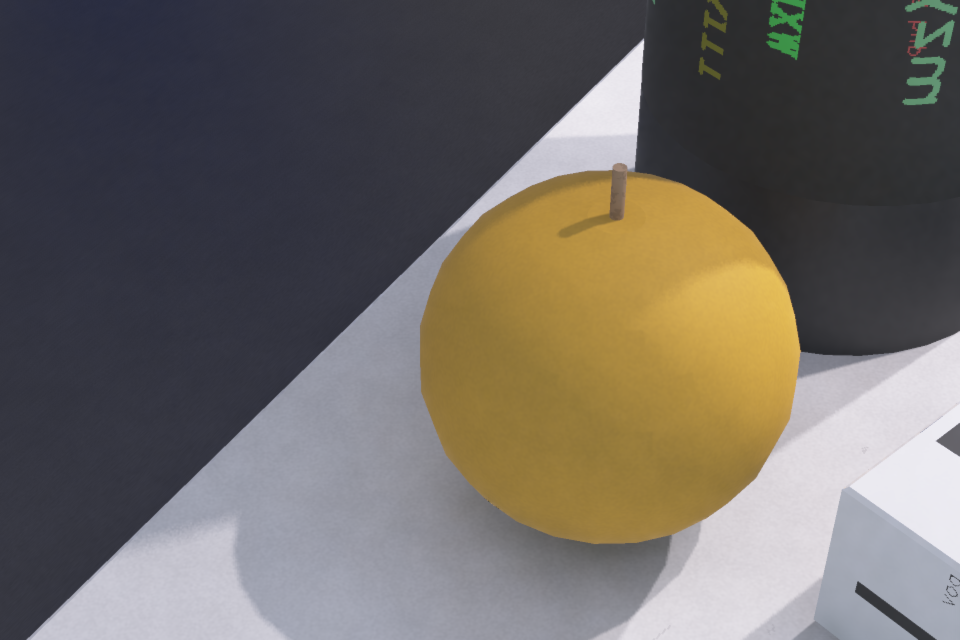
Query: How far does the camera sit from pixel column 634, row 98 (centimetres)?
Result: Somewhere near 41.1cm.
Query: How far from the camera would you say pixel column 847, row 572 is (centimetres)?
Result: It's 26.5cm away.
Query: How much distance separates the camera from pixel column 715, row 127 (centimetres)?
Result: Roughly 31.2cm from the viewpoint.
